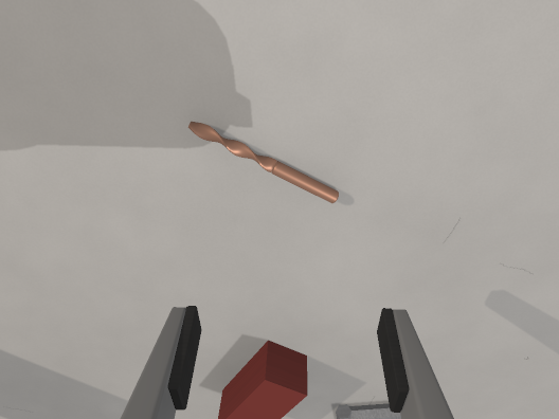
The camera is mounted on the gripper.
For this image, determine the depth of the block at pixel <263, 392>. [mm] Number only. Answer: 218
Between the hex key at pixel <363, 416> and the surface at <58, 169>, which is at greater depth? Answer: hex key at pixel <363, 416>
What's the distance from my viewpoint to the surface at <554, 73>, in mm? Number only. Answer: 142
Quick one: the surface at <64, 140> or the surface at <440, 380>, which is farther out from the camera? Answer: surface at <440, 380>
